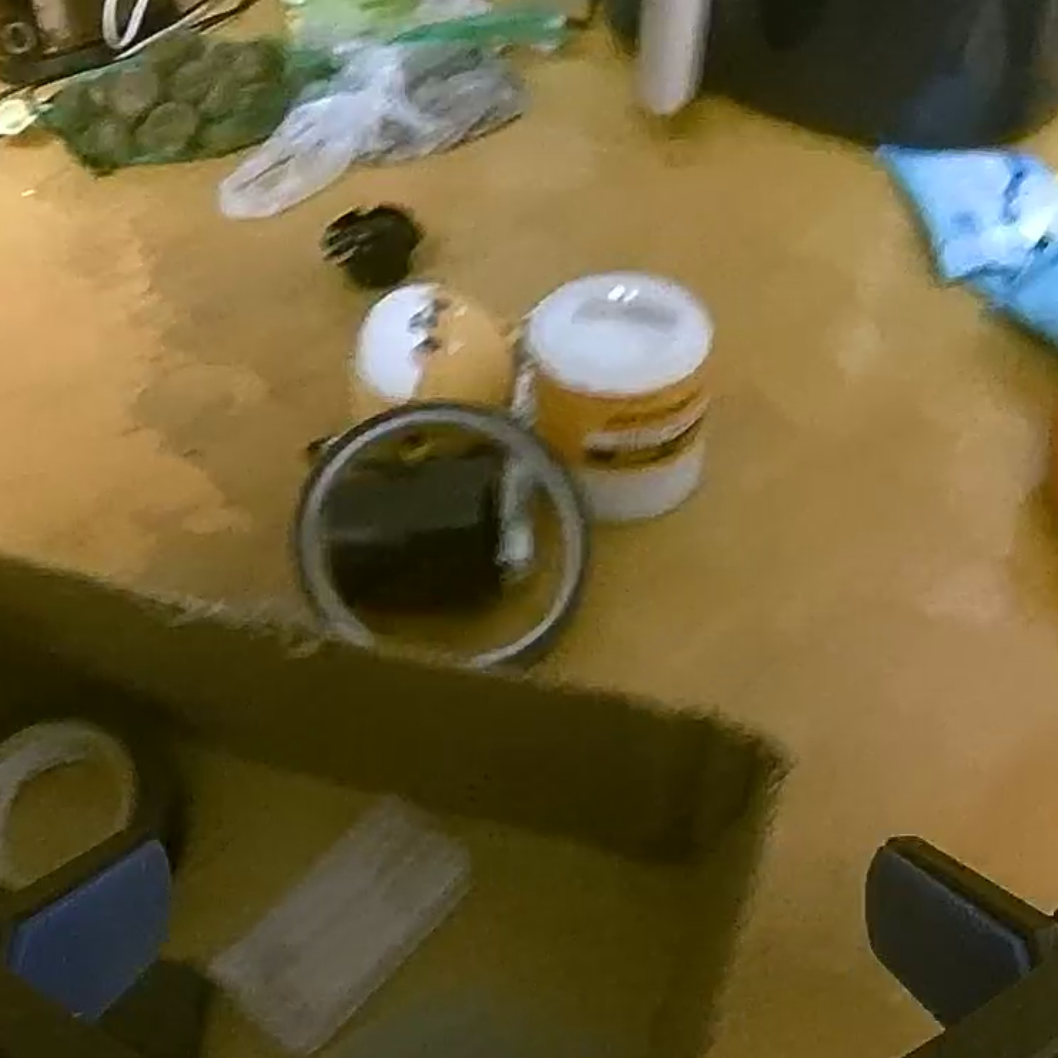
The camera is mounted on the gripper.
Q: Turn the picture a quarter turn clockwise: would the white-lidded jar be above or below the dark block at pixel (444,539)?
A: below
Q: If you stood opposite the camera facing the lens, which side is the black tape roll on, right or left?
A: right
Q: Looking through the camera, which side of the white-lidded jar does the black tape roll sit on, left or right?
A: left
